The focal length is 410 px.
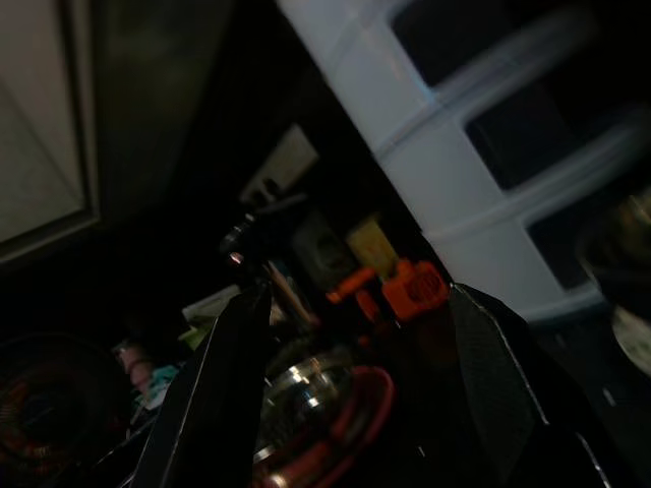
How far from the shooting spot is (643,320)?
0.717 feet

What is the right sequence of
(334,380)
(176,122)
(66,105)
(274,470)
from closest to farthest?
(274,470)
(334,380)
(66,105)
(176,122)

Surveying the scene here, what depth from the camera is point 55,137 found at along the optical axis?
32.54 inches

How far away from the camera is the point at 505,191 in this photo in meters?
0.344

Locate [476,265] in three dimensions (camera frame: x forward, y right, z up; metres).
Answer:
(0.378, 0.139, -0.029)

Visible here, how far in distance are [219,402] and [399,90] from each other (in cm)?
34.3

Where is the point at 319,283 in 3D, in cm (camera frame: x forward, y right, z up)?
(68.8, -1.1, -8.1)

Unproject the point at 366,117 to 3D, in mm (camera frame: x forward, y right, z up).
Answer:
(399, 39, 114)

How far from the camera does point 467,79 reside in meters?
0.337

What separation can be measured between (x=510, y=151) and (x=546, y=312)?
141 millimetres

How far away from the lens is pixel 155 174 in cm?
102.2

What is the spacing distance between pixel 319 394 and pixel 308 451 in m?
0.119

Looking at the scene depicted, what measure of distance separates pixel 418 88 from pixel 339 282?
39.7cm

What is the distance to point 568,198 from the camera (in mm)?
331

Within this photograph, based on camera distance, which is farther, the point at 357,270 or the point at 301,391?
the point at 357,270

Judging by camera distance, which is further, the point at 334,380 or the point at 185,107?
the point at 185,107

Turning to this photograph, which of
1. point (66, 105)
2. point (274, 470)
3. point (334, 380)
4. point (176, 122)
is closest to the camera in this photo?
point (274, 470)

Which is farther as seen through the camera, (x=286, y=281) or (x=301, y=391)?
(x=286, y=281)

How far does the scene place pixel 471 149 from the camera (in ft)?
1.134

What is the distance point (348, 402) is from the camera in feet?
1.238

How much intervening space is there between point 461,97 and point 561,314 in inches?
7.95

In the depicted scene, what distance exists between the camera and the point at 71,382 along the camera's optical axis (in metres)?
0.884

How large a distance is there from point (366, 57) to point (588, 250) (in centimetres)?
24.1
